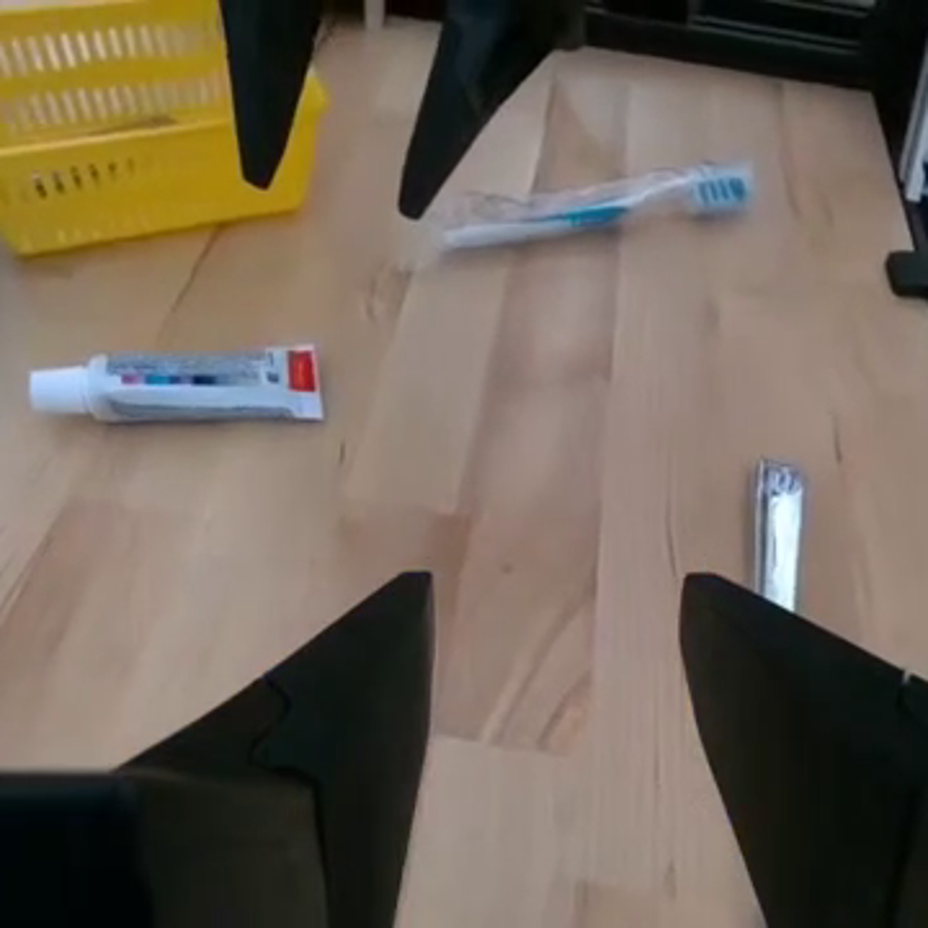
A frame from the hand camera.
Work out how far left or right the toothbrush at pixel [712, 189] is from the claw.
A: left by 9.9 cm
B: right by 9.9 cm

B

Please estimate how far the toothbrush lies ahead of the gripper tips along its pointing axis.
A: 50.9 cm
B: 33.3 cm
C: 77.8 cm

B

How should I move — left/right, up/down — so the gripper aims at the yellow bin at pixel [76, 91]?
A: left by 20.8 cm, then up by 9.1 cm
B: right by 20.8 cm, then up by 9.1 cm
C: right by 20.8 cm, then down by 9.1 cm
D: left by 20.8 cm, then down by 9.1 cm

A

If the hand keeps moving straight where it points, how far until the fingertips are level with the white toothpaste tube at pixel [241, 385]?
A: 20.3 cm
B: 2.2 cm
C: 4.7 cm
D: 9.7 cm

A

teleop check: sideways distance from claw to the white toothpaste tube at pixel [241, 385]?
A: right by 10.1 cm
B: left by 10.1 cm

B

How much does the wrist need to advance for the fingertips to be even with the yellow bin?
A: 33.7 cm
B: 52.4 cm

A

